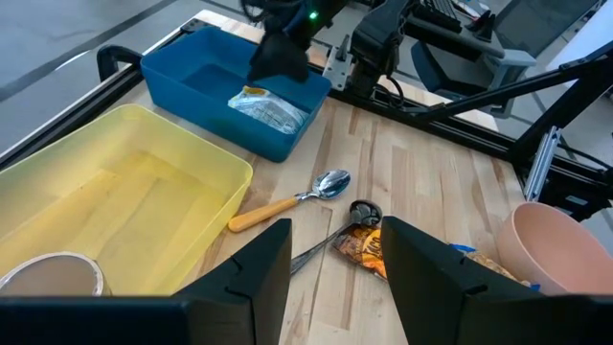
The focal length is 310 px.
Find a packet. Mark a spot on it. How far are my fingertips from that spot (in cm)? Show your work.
Where the fingertips would meet: at (337, 229), depth ~ 11.0 cm
Packet: at (269, 108), depth ~ 46.7 cm
Ahead = object depth - fingertip depth = 46.7 - 11.0 = 35.7 cm
Right of the fingertips ~ -7.0 cm
Down from the fingertips ~ -12.0 cm
Total distance = sqrt(ahead**2 + right**2 + down**2) = sqrt(35.7**2 + (-7.0)**2 + (-12.0)**2) = 38.3 cm
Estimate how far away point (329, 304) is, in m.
0.35
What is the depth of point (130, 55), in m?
0.50
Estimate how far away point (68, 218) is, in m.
0.33
